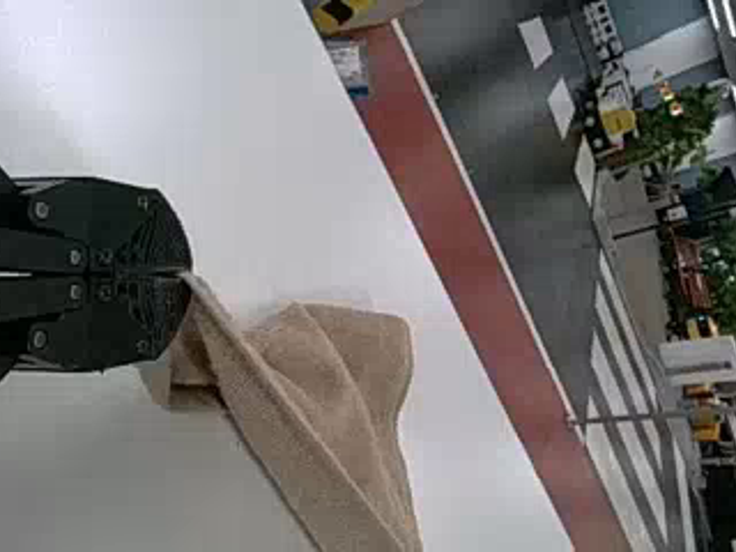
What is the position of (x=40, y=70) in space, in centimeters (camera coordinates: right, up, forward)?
(-18.8, 11.8, 27.9)

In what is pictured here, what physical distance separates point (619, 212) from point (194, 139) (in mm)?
8527

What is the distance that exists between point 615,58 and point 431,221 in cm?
1336.3

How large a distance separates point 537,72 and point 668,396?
15.423 ft

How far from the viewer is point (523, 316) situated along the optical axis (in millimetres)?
3257

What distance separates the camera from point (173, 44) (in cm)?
36.0

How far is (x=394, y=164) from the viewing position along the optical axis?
2343 mm

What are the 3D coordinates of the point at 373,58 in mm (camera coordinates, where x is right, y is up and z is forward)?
(27, 1080, 2463)

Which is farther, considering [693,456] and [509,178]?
[693,456]

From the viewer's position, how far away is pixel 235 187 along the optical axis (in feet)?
1.227

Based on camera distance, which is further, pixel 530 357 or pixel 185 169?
pixel 530 357

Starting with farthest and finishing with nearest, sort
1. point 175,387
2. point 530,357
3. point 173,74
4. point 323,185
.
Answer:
point 530,357 → point 323,185 → point 173,74 → point 175,387

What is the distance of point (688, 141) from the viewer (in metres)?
7.561

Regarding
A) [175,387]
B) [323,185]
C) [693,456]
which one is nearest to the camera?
[175,387]

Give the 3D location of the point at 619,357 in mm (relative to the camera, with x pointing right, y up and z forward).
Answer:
(2699, -876, 5372)

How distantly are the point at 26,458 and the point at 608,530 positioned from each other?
4199 millimetres

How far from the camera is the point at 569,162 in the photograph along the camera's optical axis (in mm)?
6152

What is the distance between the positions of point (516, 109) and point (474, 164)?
1698 millimetres

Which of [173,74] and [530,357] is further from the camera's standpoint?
[530,357]

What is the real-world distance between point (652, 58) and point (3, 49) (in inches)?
610.73

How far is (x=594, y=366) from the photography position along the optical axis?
14.536ft

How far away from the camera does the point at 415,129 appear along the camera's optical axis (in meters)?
2.633

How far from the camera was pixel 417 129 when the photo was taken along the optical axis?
2671 mm
